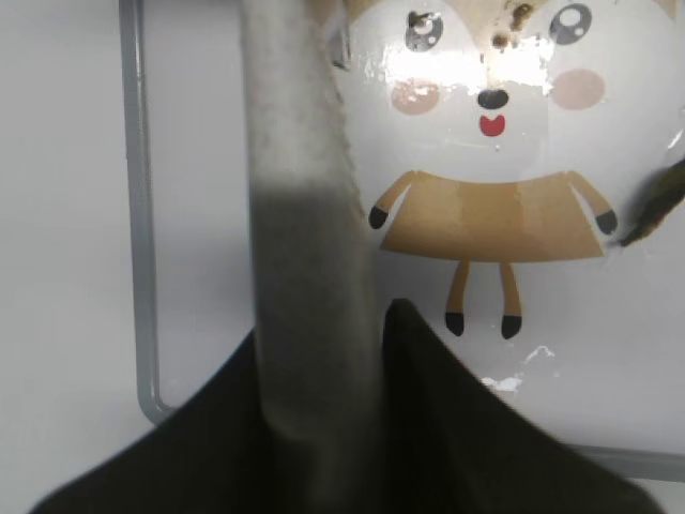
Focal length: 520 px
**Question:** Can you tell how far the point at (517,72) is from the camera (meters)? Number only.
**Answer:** 0.144

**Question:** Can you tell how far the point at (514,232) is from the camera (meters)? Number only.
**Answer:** 0.150

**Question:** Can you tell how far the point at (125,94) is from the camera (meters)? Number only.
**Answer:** 0.171

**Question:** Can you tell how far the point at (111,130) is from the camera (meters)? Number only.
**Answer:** 0.176

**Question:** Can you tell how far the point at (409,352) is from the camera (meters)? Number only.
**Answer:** 0.095

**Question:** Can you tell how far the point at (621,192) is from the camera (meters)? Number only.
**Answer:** 0.143

